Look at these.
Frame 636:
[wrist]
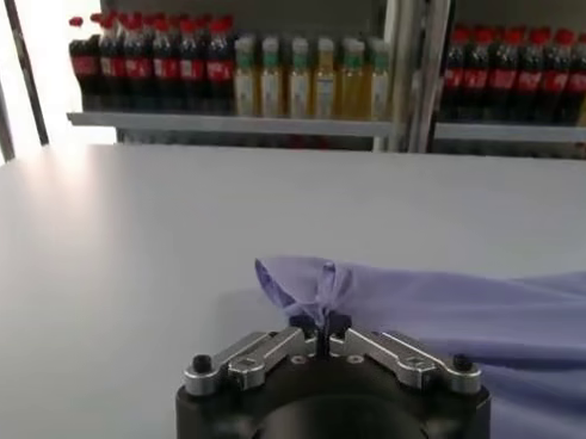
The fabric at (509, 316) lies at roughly 275 millimeters from the camera.
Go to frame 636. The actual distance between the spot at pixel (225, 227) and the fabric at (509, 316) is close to 242 millimeters.
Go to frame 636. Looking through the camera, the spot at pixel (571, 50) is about 1013 millimeters away.
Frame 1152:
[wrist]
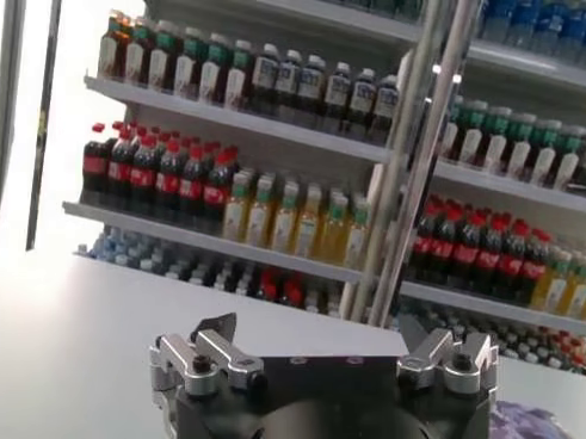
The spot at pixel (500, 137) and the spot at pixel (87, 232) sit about 1398 millimeters from each other.
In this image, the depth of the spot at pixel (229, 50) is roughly 1108 millimeters.
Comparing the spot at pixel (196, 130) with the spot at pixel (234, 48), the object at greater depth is the spot at pixel (196, 130).
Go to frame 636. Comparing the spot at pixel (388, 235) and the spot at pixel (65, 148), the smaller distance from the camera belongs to the spot at pixel (388, 235).
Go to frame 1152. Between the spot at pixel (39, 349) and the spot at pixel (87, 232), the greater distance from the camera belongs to the spot at pixel (87, 232).
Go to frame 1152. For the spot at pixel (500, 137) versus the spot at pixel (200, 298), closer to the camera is the spot at pixel (200, 298).
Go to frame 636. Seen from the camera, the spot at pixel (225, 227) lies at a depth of 367 millimeters.
